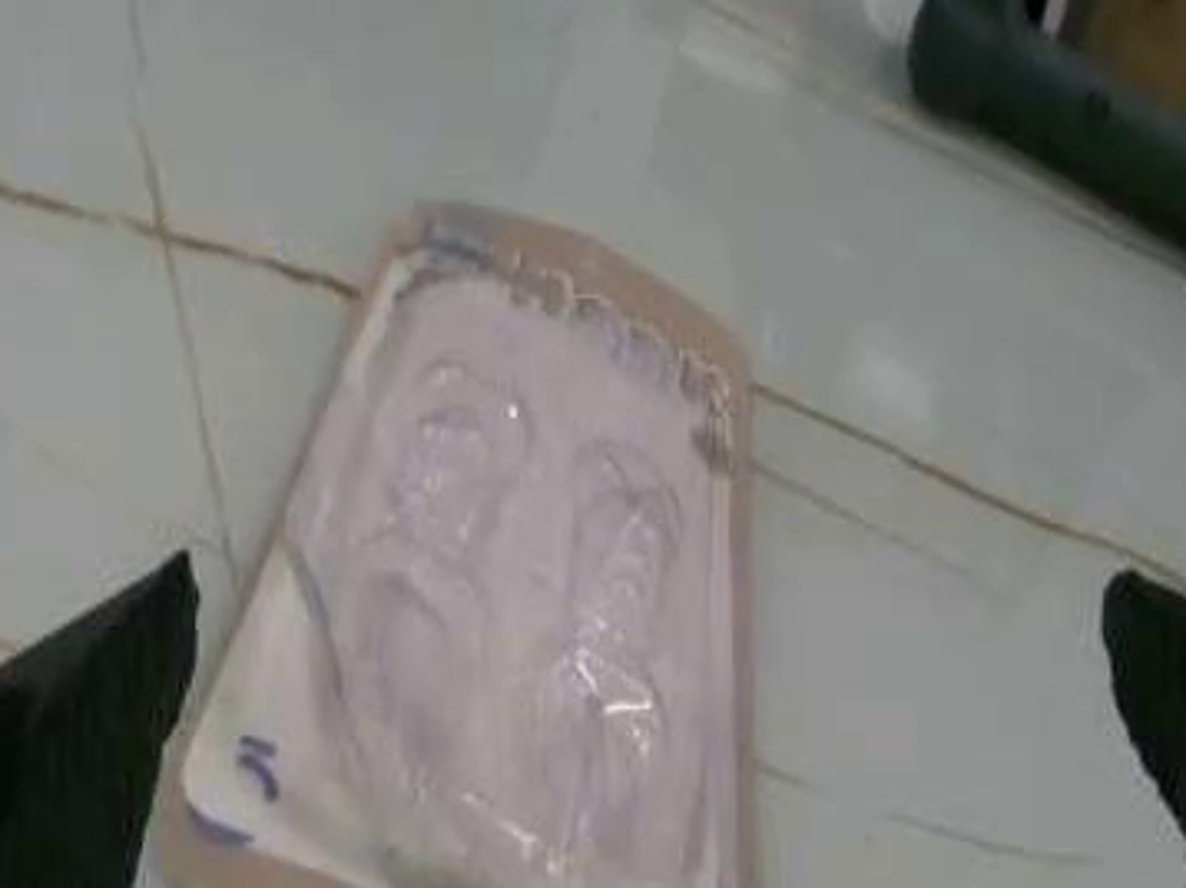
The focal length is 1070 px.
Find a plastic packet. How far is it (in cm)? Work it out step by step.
Pixel: (468, 743)
Endpoints: (281, 529), (746, 713)
Size in pixels = sqrt((746 - 281)^2 + (713 - 529)^2) = 500 px
Actual size ≈ 10.5 cm
Distance = focal length * actual size / size in pixels = 1070 * 10.5 / 500 = 22.5 cm
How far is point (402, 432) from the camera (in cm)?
25.5
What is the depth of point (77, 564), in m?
0.207
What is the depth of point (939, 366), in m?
0.356
